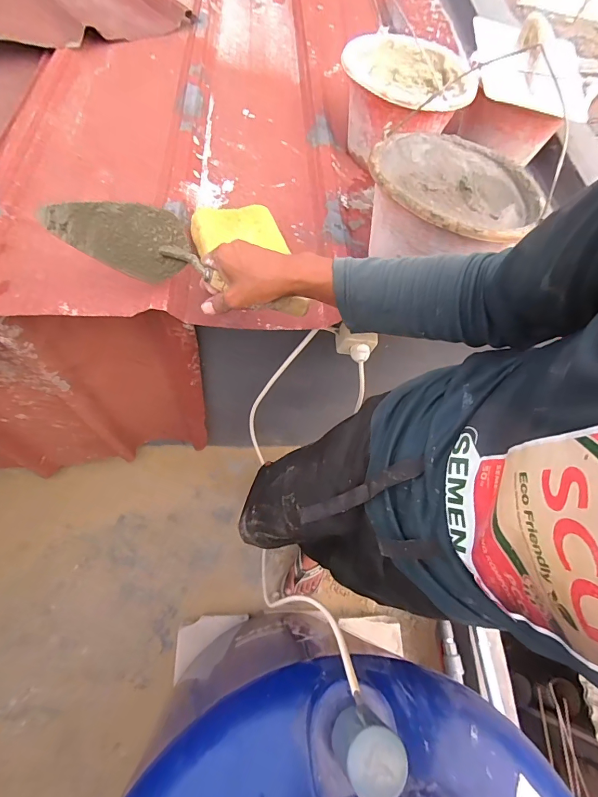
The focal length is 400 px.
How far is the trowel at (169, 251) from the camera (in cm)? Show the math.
Endpoints: (41, 209), (308, 307)
Real size ≈ 35.1 cm
Size in the image = √((308 − 41)² + (307 − 209)²) = 284 px
Distance from the camera = focal length × real size ÷ size in the image = 400 × 35.1 ÷ 284 = 49.4 cm
